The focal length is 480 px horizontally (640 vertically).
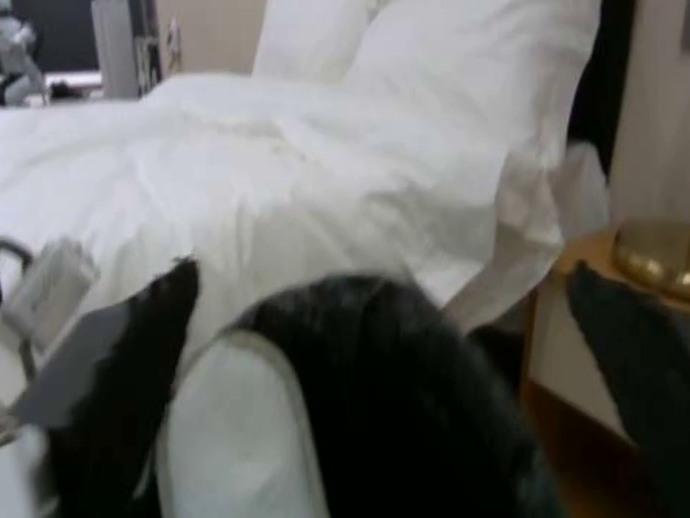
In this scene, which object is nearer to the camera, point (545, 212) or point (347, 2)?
point (545, 212)

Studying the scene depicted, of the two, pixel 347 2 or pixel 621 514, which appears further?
pixel 347 2

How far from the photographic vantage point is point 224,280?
1.744ft

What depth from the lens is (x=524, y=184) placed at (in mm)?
651

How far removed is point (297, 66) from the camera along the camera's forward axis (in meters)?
1.524

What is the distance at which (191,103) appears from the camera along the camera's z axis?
122.9cm

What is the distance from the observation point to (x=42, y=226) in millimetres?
494

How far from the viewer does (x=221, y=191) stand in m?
0.609

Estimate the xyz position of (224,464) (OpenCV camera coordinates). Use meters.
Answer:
(-0.061, 0.079, 0.240)

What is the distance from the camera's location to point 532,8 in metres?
0.939

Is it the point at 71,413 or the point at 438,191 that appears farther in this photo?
the point at 438,191

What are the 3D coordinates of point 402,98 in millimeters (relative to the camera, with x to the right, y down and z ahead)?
(126, -265, 1061)

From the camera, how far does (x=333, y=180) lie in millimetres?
655

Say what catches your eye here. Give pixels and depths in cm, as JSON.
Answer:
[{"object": "slipper", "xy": [249, 450], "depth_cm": 24.2}]

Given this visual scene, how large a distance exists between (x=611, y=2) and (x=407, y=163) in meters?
0.608

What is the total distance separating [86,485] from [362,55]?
1.281 m

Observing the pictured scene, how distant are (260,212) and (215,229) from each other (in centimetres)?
5.8

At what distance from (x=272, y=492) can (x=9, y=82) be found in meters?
4.451
